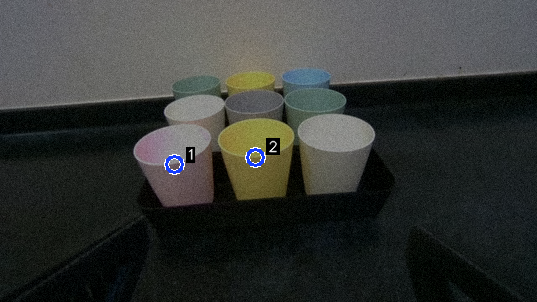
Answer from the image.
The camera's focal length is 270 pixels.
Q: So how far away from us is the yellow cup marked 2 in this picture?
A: The depth at the yellow cup marked 2 is 23.7 cm.
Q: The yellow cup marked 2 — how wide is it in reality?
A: Measured across, the yellow cup marked 2 comes to 6.4 cm.
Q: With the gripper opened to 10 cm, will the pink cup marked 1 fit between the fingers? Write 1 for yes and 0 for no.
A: 1
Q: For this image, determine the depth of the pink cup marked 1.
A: From where the picture was taken, the pink cup marked 1 is about 23.7 cm away.
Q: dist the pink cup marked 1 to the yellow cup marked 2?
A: The Euclidean distance from the pink cup marked 1 to the yellow cup marked 2 measures 7.0 cm.
